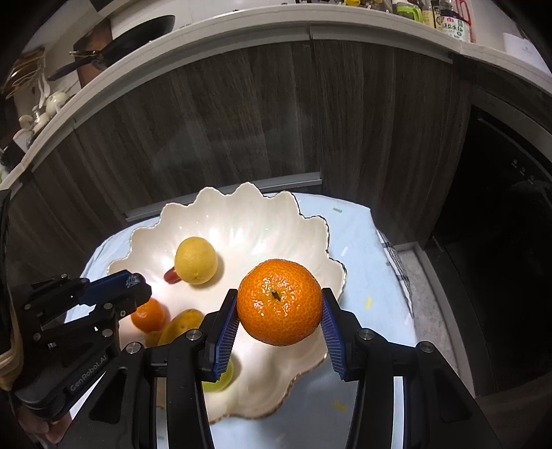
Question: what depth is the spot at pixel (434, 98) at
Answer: 32.0 centimetres.

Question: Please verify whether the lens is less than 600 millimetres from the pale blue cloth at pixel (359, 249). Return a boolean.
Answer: True

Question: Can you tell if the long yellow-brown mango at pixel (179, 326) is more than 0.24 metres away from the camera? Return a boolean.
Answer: False

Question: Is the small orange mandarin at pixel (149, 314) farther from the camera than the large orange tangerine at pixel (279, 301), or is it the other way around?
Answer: The small orange mandarin is the farther one.

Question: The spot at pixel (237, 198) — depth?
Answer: About 28.1 centimetres.

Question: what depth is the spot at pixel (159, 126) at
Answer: About 36.0 centimetres from the camera.

